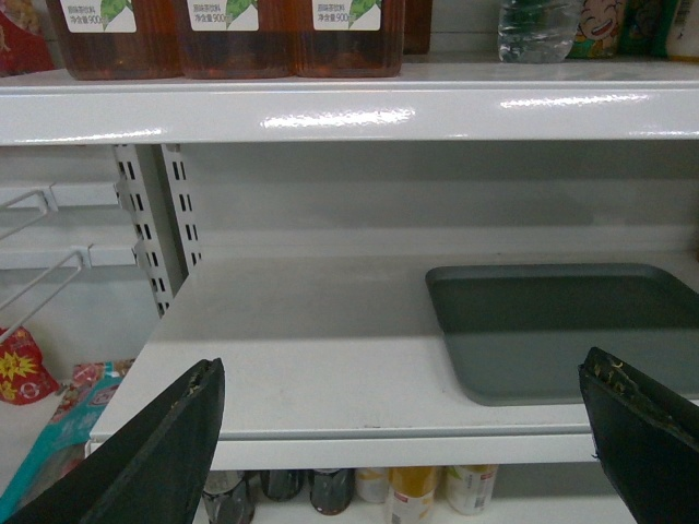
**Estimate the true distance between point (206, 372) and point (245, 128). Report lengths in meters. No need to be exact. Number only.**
0.18

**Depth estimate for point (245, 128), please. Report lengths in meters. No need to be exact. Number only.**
0.24

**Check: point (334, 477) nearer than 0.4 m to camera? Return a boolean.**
false

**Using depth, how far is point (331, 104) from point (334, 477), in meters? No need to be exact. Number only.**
0.52

